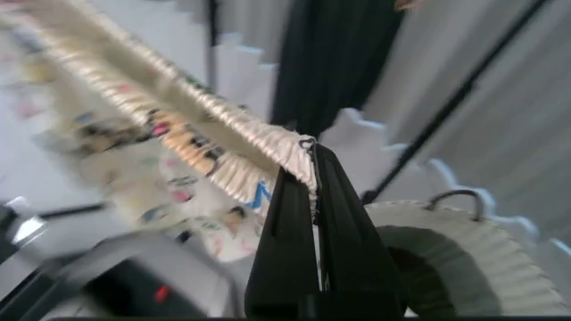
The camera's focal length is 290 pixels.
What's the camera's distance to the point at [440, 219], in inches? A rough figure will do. Roughly 31 inches from the viewpoint.
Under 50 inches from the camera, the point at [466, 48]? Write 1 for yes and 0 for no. 1
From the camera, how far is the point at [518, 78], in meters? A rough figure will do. Maybe 0.97 meters.
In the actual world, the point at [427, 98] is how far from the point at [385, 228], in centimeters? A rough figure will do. Roughly 63 centimeters.
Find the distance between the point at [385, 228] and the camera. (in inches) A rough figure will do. The camera is 33 inches from the point at [385, 228].
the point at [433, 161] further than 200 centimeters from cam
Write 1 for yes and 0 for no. 0
